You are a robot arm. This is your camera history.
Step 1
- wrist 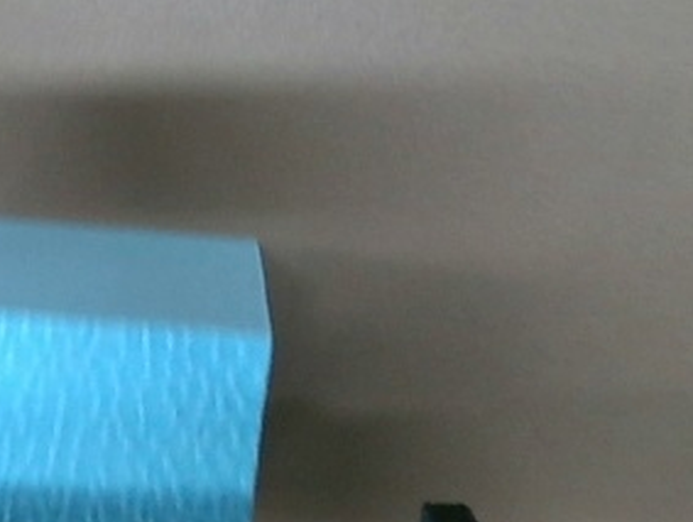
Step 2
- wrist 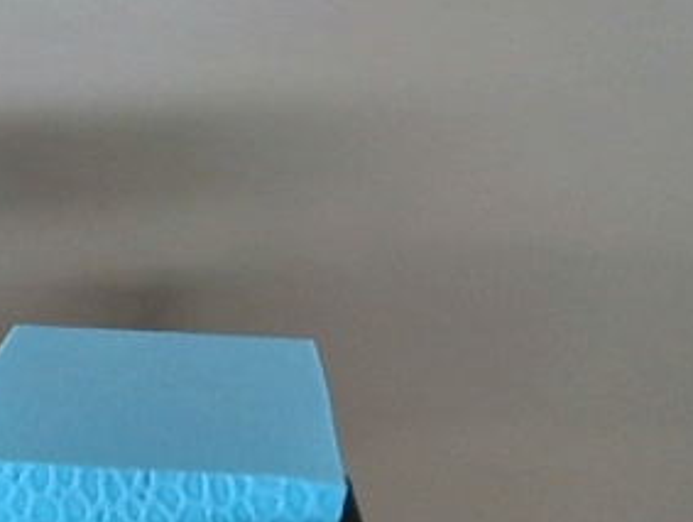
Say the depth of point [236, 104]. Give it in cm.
28.4 cm or so.
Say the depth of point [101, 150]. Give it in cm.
It's 27.5 cm away.
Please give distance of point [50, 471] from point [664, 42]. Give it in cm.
About 25.6 cm.
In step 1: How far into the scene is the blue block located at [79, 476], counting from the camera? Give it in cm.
Approximately 14.4 cm.
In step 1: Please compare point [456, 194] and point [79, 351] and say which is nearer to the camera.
Point [79, 351] is closest.
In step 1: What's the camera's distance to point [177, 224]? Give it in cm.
It's roughly 20.4 cm from the lens.
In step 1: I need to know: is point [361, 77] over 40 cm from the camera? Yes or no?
No.
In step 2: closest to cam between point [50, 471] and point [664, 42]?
Point [50, 471] is closer.
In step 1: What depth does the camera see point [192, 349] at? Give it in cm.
It's roughly 14.4 cm from the lens.
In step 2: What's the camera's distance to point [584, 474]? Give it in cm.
Approximately 35.3 cm.
